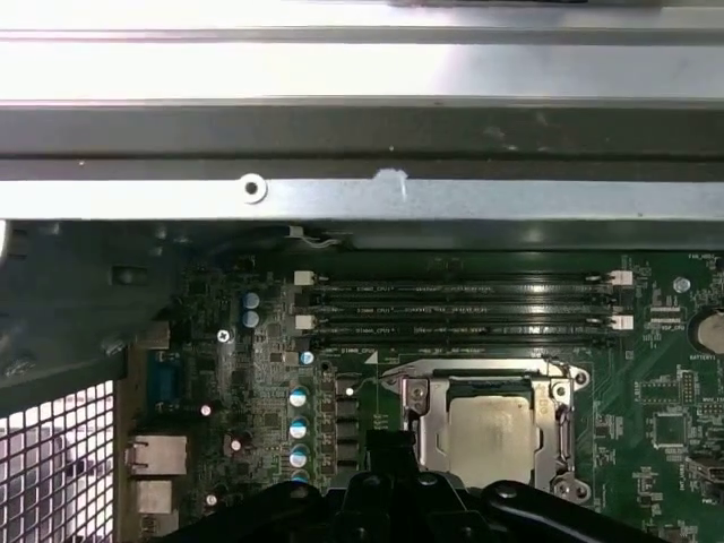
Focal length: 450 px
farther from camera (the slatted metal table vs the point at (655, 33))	slatted metal table not found
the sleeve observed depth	no sleeve in this image
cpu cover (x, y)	(415, 411)
